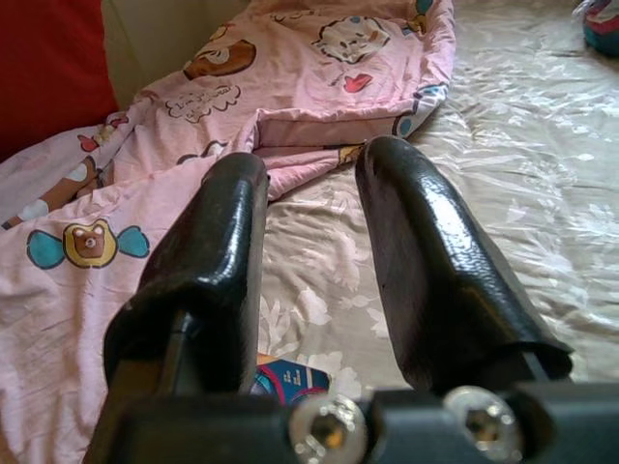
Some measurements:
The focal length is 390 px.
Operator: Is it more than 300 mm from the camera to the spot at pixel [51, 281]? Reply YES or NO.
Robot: YES.
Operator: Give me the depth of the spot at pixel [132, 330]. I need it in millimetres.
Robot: Approximately 72 mm.
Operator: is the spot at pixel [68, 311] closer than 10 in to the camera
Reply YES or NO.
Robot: NO.
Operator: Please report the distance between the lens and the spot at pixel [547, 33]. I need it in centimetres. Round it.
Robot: Approximately 94 cm.
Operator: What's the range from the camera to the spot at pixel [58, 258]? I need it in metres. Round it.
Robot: Approximately 0.48 m.
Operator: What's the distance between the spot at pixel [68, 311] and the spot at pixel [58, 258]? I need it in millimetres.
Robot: Approximately 72 mm.
